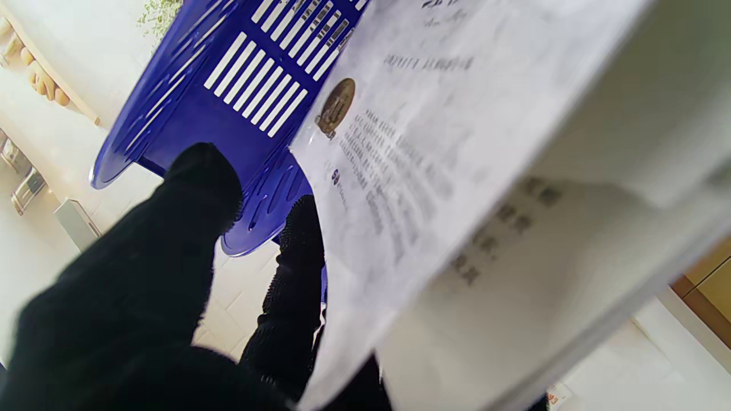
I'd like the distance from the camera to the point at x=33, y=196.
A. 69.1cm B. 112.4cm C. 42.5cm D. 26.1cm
A

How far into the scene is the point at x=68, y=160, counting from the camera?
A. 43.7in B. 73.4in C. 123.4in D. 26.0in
D

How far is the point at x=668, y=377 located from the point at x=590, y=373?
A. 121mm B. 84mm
A

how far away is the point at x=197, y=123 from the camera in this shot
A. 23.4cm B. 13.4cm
A

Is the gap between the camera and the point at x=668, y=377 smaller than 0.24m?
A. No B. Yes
A

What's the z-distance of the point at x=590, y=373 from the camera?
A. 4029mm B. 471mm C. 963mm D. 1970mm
B

